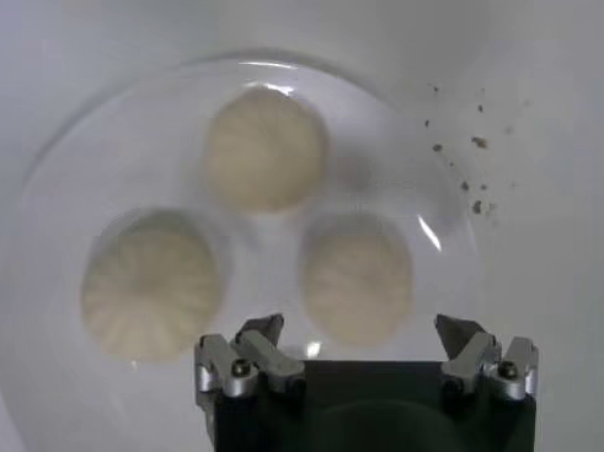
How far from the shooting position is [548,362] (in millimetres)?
320

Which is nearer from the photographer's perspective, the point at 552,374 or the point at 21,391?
the point at 21,391

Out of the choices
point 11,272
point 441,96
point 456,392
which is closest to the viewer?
point 456,392

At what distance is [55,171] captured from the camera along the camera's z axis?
0.256 m

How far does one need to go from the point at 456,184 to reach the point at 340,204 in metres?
0.100

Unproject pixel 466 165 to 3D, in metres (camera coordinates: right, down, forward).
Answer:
(0.134, -0.049, 0.316)

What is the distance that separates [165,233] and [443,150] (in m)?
0.217

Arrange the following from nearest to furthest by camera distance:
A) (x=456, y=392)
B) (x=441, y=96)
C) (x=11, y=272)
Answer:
(x=456, y=392) < (x=11, y=272) < (x=441, y=96)

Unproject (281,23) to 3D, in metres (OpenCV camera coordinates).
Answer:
(-0.015, -0.149, 0.299)

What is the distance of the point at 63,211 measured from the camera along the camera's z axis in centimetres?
26.0

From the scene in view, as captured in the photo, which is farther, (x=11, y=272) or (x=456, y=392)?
(x=11, y=272)

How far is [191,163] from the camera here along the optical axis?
0.278 m

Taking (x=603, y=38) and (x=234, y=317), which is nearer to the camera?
(x=234, y=317)

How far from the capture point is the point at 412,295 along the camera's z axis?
0.986 ft

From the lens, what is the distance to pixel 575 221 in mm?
330

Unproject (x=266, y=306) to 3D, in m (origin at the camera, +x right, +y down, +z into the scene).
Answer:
(-0.024, 0.056, 0.286)

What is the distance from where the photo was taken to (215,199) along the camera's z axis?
11.11 inches

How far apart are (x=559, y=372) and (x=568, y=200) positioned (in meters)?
0.149

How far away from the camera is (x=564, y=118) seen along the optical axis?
332mm

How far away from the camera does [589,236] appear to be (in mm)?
331

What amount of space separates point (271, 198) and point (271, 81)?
0.080 meters

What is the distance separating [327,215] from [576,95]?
10.02 inches

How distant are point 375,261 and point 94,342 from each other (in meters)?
0.194
